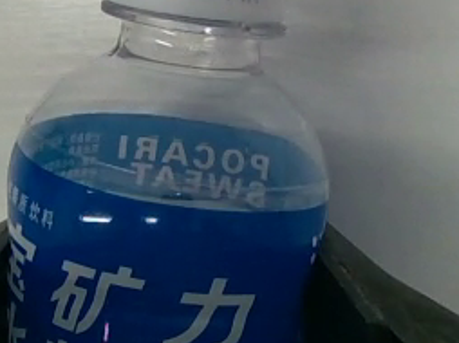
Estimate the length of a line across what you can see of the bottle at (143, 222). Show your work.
Physical size ≈ 5.1 cm
Endpoints: (10, 216), (322, 232)
Size in the image = √((322 - 10)² + (232 - 216)²) = 312 px
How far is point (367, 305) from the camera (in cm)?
9.4
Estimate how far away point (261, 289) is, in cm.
10.9
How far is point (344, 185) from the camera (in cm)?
16.9
